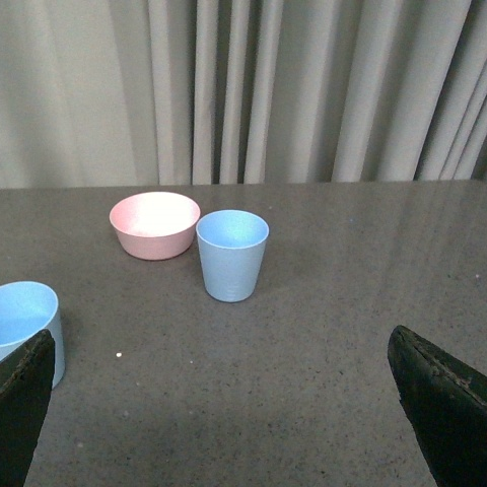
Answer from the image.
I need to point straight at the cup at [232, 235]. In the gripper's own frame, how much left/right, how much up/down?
Right by 4.3 centimeters, then down by 15.1 centimeters.
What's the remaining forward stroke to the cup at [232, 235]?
33.5 centimeters.
